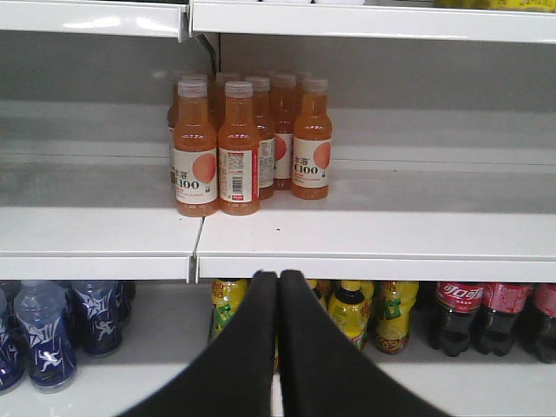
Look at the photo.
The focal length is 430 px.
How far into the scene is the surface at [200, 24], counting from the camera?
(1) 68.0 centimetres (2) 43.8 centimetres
(2) 43.8 centimetres
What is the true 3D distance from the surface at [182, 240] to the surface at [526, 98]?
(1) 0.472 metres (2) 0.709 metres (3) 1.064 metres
(2) 0.709 metres
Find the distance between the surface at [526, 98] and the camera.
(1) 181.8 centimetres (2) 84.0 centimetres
(2) 84.0 centimetres
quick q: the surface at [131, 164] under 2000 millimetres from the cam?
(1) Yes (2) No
(1) Yes
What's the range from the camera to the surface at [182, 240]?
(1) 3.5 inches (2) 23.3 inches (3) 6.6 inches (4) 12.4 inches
(2) 23.3 inches
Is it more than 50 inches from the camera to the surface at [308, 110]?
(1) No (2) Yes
(1) No
